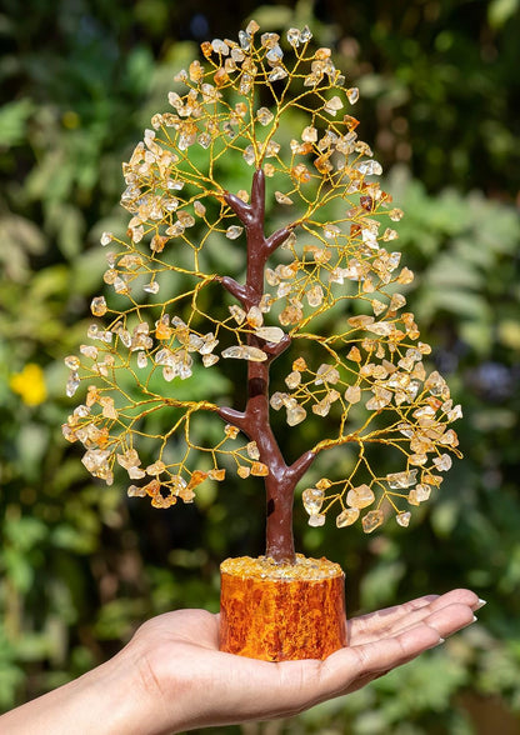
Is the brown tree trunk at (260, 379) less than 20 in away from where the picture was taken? no
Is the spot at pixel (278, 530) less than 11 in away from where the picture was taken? no
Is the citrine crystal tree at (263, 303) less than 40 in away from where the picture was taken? yes
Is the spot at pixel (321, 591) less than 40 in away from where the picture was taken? yes
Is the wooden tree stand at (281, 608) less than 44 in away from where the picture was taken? yes
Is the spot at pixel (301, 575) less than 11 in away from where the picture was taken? no
